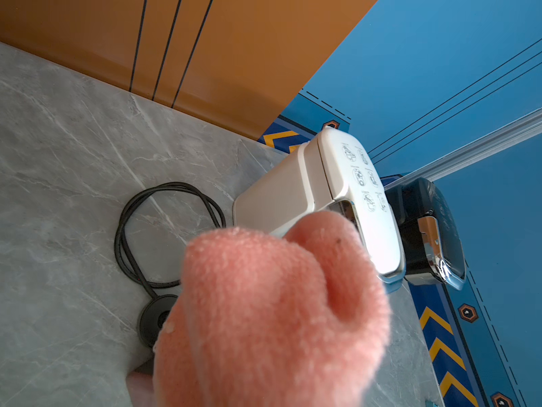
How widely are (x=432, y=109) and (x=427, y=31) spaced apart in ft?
0.69

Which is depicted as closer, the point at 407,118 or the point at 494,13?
the point at 494,13

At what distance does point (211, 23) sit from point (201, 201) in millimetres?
260

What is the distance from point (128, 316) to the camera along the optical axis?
29.3cm

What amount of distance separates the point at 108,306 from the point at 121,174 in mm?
172

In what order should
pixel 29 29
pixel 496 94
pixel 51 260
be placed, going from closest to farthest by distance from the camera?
pixel 51 260 < pixel 29 29 < pixel 496 94

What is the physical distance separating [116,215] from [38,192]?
83 mm

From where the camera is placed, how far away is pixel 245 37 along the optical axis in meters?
0.36

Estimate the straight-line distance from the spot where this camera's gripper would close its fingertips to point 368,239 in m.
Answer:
0.17

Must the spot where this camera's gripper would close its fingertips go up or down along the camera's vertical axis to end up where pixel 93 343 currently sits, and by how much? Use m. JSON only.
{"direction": "down", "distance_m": 0.099}

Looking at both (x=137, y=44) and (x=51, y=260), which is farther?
(x=137, y=44)

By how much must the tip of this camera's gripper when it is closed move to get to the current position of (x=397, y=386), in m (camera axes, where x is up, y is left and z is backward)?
(-0.345, -0.289, -0.422)

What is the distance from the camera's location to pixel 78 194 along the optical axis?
31.0 cm

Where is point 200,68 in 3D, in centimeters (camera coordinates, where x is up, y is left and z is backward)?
(22.1, 12.2, -39.8)

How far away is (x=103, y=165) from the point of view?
1.114 ft

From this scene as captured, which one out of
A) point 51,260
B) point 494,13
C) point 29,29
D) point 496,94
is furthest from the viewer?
point 496,94

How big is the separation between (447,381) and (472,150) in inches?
25.48

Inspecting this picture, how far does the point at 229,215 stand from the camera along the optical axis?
1.402 feet

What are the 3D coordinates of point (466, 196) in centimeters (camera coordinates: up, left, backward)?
(2.2, -61.4, -68.9)

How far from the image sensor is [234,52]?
1.241ft

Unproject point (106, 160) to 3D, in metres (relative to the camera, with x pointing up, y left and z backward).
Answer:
(0.060, 0.242, -0.344)

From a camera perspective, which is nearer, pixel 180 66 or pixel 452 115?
pixel 180 66

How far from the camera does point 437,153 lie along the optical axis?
2.303ft

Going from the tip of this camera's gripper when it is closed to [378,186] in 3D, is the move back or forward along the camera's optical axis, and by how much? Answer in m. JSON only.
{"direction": "forward", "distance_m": 0.196}

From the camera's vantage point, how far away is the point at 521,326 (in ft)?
1.82

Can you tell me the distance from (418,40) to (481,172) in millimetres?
506

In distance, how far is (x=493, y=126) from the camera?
60.2 centimetres
